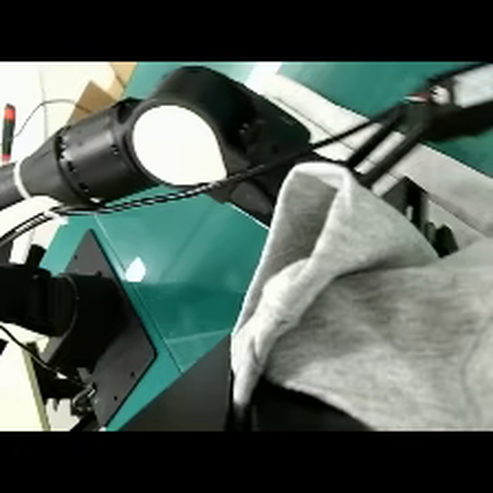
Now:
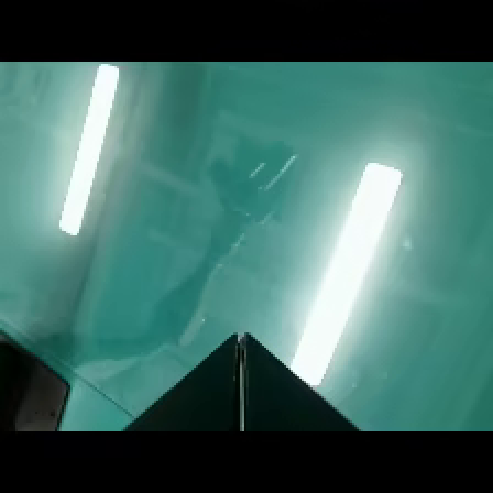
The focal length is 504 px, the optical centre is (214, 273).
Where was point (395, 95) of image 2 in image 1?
out of view
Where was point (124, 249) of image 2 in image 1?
[256, 236]
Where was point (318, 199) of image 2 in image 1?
out of view
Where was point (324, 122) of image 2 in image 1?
out of view
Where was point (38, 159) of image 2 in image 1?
hidden
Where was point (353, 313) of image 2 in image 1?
out of view
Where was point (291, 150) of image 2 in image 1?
out of view
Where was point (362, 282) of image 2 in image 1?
out of view
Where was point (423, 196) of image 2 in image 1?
out of view
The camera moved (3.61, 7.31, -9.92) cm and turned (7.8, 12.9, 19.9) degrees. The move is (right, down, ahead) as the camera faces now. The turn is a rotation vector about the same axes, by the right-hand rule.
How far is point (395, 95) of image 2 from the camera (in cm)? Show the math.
In image 1: out of view, so can't triangulate
Estimated depth ≈ 46.4 cm
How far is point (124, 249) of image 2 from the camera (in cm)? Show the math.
In image 1: (256, 236)
Lens distortion: small
Without the rotation = (256, 236) rotated by (-7.8, -12.9, -19.9) degrees = (141, 311)
Shift in y = 311 - 249 = 62 px
Pixels from centre = 311 - 273 = 38 px
Depth = (focal length · move down - pixels from centre · move ahead) / shift = (504 · 7.31 - 38 · (-9.92)) / 62 = (3684.24 - (-376.96)) / 62 = 4061.2 / 62 = 65.5 cm
